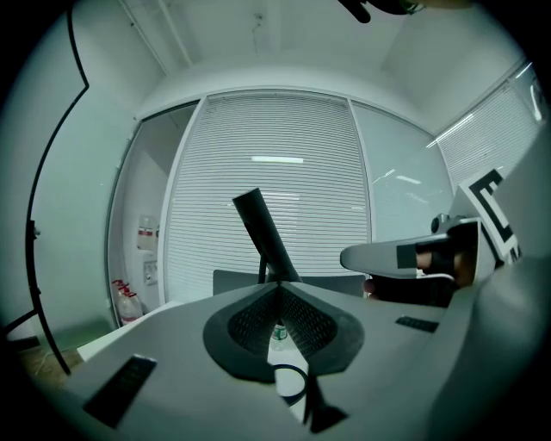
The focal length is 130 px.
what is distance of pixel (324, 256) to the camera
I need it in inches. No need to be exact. around 26 inches
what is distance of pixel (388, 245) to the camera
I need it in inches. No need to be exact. around 4 inches
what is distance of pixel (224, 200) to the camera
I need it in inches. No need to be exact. around 28 inches
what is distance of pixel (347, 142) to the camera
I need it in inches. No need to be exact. around 30 inches
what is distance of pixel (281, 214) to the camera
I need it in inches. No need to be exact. around 27 inches
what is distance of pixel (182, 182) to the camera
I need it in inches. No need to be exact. around 28 inches
